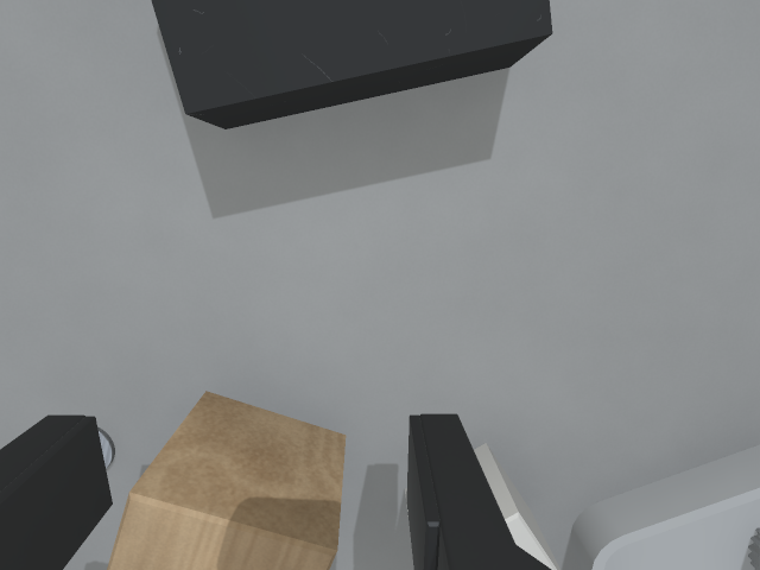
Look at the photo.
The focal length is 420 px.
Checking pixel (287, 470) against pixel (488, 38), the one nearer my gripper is pixel (287, 470).
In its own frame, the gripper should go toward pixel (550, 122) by 0.084 meters right and 0.079 meters up.
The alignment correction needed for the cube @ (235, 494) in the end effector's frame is 0.010 meters left and 0.018 meters down.
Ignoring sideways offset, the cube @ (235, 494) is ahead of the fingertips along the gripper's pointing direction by 0.009 meters.
